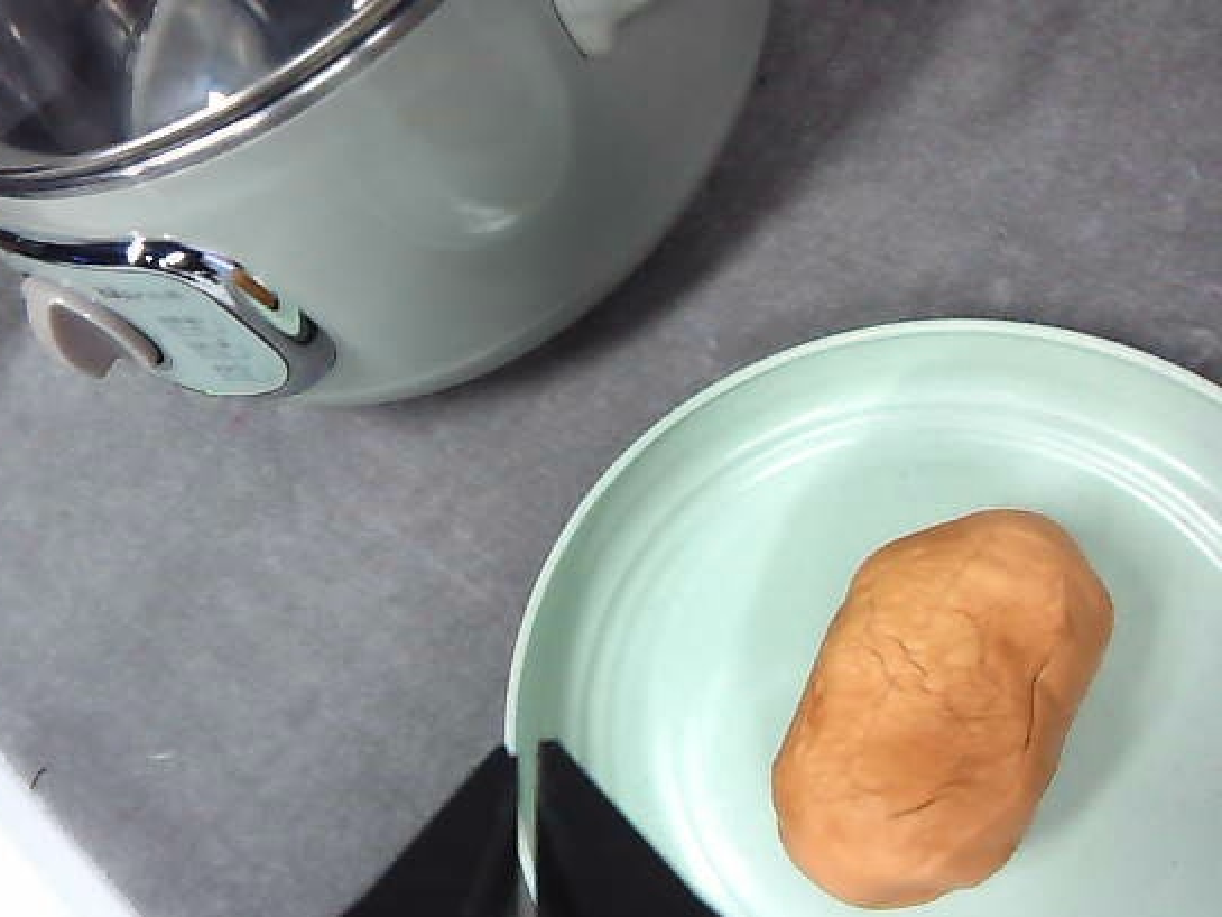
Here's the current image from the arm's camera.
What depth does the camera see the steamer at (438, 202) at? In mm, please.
237 millimetres or so.
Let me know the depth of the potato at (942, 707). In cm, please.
That's 19.8 centimetres.
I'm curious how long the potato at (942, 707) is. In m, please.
I'd put the potato at (942, 707) at 0.088 metres.
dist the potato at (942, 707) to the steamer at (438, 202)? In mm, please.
I'd say 155 millimetres.
